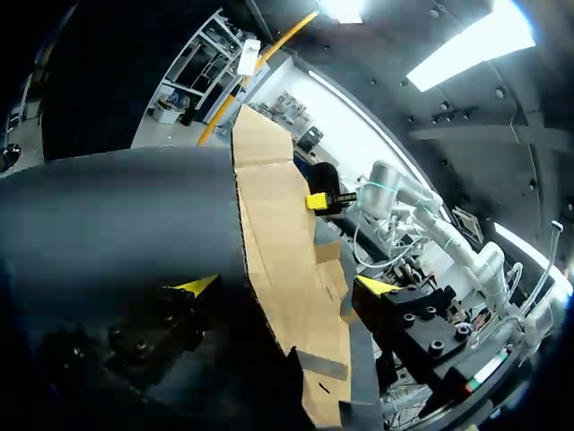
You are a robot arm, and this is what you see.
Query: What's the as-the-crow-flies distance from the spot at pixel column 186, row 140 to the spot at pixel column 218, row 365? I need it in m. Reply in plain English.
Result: Close to 2.81 m.
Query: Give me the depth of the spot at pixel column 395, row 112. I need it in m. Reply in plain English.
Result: Somewhere near 3.79 m.
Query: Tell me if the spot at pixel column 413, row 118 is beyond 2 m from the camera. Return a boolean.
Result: true
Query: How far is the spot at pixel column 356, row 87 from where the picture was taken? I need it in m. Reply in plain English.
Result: It's about 3.80 m away.
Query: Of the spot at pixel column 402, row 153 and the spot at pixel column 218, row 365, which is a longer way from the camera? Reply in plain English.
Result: Farther: the spot at pixel column 402, row 153
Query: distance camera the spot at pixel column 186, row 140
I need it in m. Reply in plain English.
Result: Roughly 2.30 m.
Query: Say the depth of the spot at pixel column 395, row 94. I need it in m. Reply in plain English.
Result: It's about 3.06 m away.
